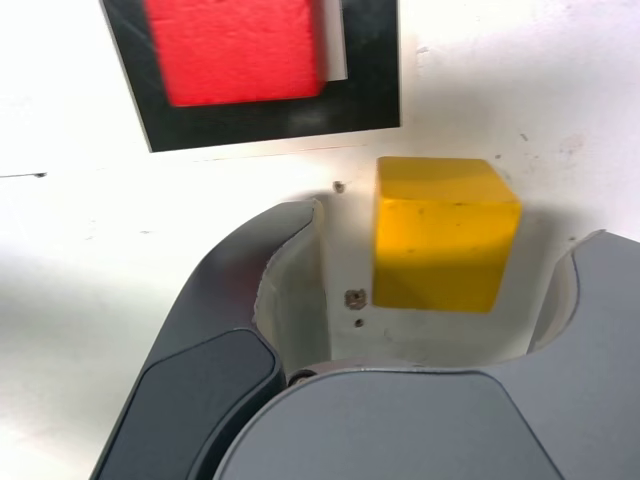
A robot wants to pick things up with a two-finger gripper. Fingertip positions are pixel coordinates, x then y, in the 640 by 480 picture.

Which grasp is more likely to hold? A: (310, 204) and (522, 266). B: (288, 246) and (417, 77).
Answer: A

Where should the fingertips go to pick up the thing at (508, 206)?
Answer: [[364, 285], [489, 121]]

